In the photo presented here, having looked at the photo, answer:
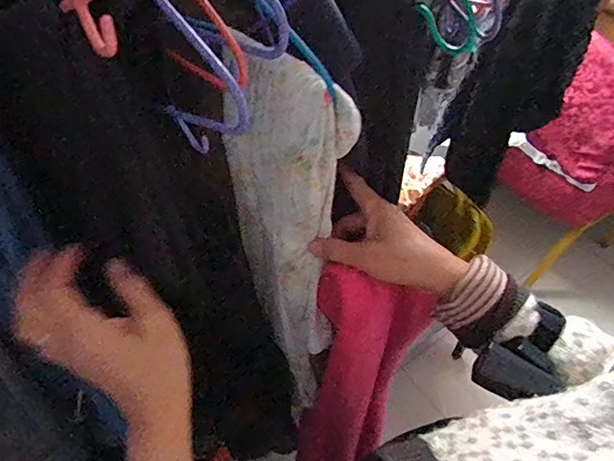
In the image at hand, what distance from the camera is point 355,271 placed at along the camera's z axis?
0.43 m

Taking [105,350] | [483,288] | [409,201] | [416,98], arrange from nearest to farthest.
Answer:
[105,350] → [483,288] → [416,98] → [409,201]

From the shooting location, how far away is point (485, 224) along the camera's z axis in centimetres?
115.5

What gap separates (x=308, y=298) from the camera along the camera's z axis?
465 mm

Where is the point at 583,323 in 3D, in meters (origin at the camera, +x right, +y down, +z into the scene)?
(0.243, 0.081, 0.409)

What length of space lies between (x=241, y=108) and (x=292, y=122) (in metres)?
0.08

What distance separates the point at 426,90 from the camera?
2.240 feet

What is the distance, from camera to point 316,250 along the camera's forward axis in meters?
0.45

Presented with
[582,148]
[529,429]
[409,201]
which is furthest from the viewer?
[582,148]

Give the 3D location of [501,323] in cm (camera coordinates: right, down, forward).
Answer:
(16.5, 7.9, 39.7)

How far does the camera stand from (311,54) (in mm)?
306

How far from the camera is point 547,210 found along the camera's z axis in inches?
66.73

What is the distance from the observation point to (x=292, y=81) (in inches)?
12.60

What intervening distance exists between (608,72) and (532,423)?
1.19 metres

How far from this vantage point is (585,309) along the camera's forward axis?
6.049 ft

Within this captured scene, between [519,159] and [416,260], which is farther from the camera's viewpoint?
[519,159]

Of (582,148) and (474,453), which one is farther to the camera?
(582,148)

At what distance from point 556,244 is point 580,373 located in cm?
165.2

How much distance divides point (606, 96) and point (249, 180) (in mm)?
1205

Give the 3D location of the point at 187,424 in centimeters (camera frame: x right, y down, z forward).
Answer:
(-8.4, 13.6, 33.4)

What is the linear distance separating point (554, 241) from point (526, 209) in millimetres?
202

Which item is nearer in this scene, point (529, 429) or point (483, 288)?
point (529, 429)
